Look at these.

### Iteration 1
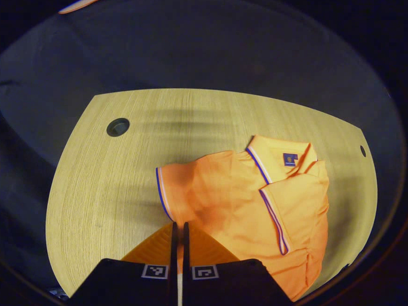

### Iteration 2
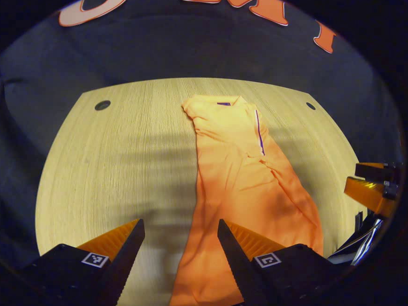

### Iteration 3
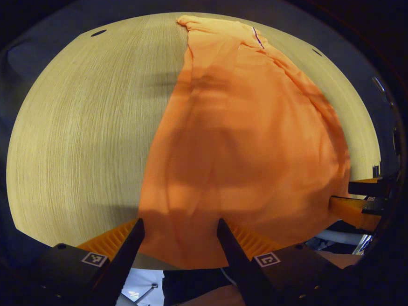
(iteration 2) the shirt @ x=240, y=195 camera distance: 262 mm.
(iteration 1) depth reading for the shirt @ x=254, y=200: 234 mm.
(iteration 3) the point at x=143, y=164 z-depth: 142 mm.
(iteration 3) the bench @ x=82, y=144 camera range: 136 mm.
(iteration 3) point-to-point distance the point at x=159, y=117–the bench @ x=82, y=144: 102 mm.
